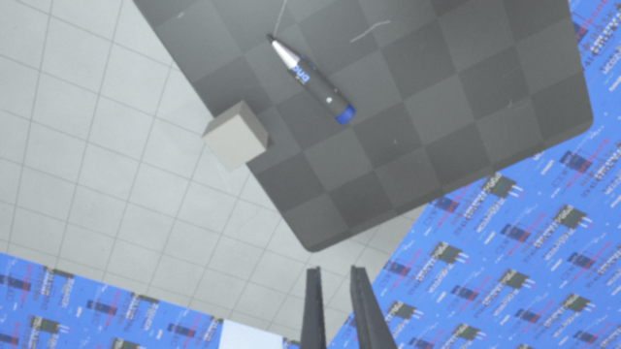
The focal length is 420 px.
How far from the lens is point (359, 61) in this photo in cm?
35.3

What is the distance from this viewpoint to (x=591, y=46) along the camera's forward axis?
3.437 feet

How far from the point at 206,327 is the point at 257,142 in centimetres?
129.2

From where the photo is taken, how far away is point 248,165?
39.5cm

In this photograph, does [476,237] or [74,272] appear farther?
[476,237]

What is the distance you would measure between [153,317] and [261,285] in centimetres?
113.8

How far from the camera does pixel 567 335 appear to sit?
1.549m

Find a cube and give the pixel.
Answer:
(236, 137)

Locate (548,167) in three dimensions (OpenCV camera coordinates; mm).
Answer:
(687, -21, 1208)

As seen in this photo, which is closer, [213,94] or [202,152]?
[213,94]

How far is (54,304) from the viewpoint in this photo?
54.70 inches

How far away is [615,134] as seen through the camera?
116.6cm

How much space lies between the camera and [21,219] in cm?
41.6

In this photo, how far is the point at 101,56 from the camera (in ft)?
1.130

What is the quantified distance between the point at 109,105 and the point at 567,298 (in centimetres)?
160.5

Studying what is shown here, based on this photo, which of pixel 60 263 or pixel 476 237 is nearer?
pixel 60 263

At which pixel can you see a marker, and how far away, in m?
(313, 82), 0.342 m

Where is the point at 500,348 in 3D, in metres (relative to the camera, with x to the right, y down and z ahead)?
(0.711, 0.652, 1.568)

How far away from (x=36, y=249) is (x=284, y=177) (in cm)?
27.1
